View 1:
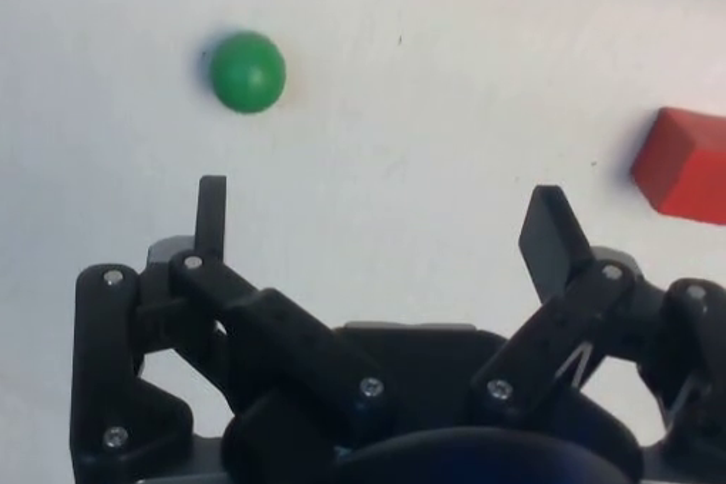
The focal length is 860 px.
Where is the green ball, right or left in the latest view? Left.
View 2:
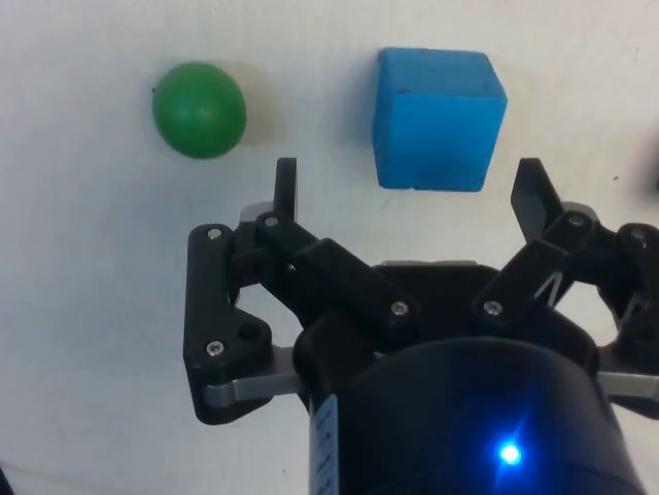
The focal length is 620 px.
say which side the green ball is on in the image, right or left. Left.
